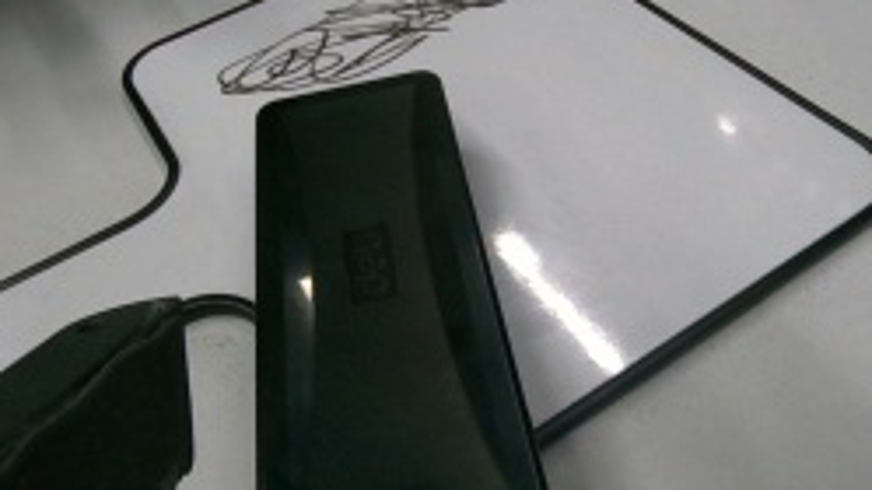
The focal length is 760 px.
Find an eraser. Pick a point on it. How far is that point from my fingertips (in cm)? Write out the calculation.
Where the fingertips would meet: pixel (535, 310), depth ≈ 11.2 cm
Eraser: pixel (390, 334), depth ≈ 14.9 cm
Ahead = object depth - fingertip depth = 14.9 - 11.2 = 3.7 cm
Right of the fingertips ≈ -2.5 cm
Down from the fingertips ≈ 0.7 cm
Straight-line distance = √(ahead² + right² + down²) = √(3.7² + (-2.5)² + 0.7²) = 4.5 cm
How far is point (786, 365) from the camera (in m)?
0.171
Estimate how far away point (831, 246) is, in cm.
18.8
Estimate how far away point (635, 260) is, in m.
0.190
